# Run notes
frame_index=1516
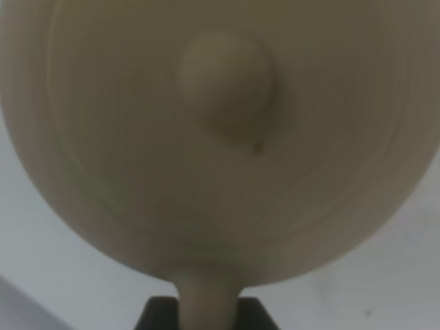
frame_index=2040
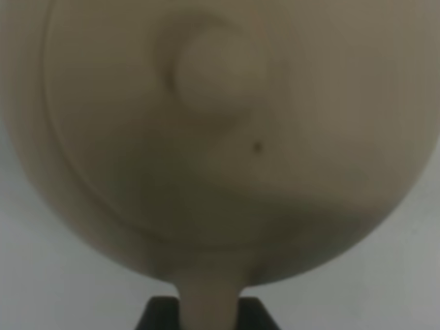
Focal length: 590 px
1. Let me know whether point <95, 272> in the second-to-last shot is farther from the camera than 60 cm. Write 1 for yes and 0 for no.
0
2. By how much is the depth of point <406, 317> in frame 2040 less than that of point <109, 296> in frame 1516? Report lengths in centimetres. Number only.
15.1
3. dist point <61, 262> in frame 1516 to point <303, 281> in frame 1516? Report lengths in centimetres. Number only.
13.3
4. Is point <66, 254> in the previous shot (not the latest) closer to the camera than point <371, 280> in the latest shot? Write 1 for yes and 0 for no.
0
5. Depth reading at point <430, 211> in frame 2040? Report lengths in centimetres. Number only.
17.2
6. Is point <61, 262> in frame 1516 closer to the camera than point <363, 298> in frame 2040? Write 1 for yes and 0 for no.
0
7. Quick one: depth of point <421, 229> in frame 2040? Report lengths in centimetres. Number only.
17.5
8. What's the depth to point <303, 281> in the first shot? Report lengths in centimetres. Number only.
30.8
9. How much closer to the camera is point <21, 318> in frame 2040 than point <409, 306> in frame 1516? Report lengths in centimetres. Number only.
12.2
